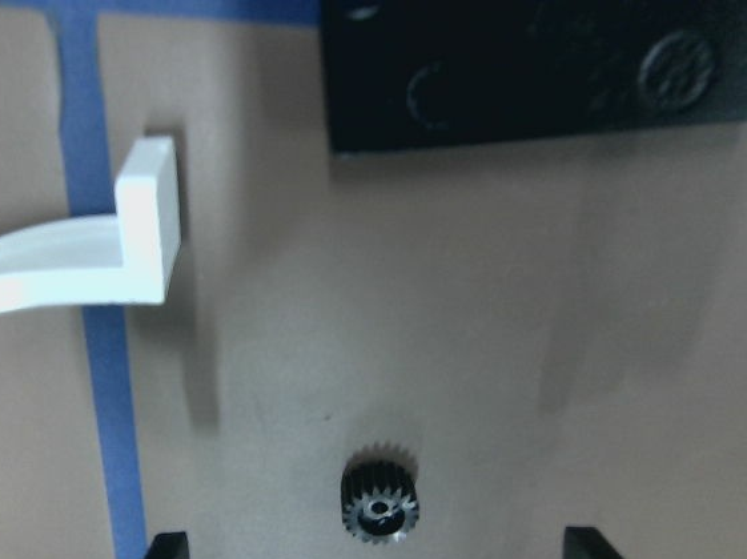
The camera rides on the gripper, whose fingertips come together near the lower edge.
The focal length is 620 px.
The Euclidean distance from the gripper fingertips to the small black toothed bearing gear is 14 mm.
